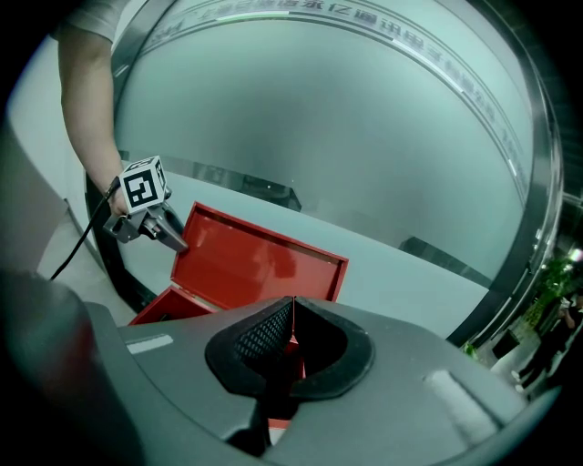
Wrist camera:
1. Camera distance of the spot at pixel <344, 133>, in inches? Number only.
8.7
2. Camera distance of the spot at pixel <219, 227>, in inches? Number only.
10.5
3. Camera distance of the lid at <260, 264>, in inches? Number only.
10.6
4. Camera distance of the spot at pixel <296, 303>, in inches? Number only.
3.9
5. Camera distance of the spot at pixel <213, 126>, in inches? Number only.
9.2
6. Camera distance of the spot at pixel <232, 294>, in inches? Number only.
10.2
